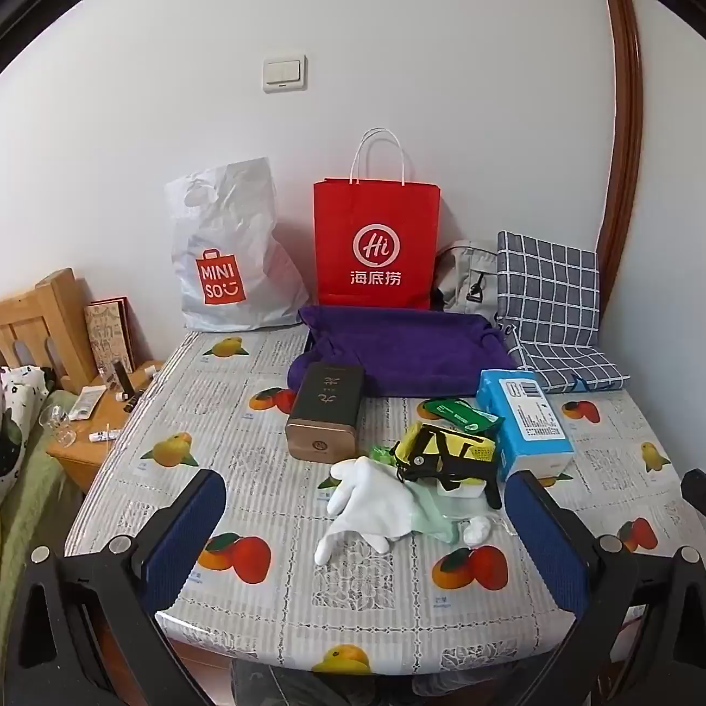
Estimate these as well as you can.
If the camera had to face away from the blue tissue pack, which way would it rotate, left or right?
left
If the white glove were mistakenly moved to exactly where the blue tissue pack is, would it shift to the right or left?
right
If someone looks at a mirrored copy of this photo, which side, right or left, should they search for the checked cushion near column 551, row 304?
left
